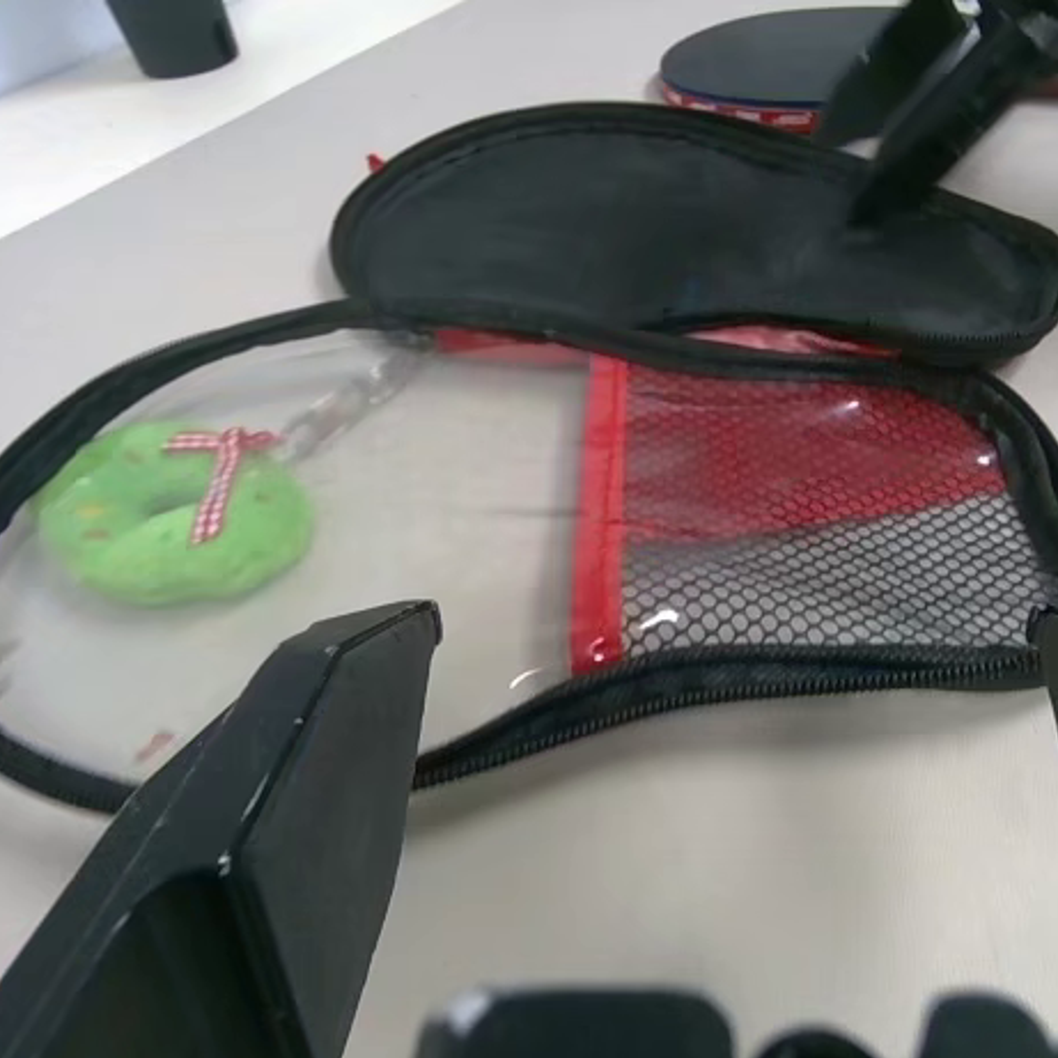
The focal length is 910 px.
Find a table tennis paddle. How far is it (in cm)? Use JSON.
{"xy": [758, 79], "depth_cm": 40.4}
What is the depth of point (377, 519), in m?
0.23
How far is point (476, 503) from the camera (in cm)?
23.4
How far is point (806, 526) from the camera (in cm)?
21.4
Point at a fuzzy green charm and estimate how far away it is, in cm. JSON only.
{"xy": [120, 515], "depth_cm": 22.3}
